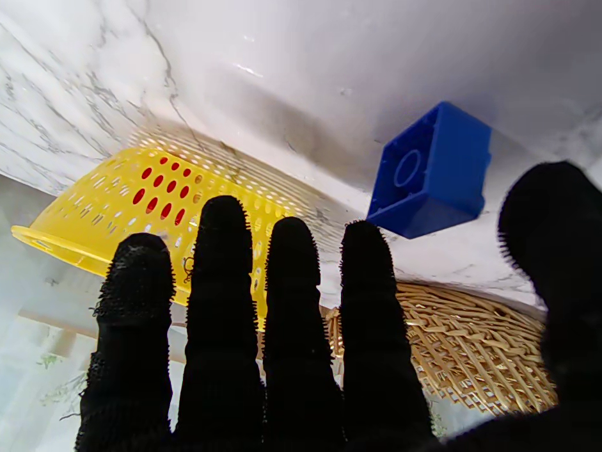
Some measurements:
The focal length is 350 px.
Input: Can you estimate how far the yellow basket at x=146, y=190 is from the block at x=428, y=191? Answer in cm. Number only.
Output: 13
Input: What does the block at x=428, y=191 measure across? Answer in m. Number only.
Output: 0.04
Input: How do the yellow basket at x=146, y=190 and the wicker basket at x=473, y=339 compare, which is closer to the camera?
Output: yellow basket
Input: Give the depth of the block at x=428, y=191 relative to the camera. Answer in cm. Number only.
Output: 10
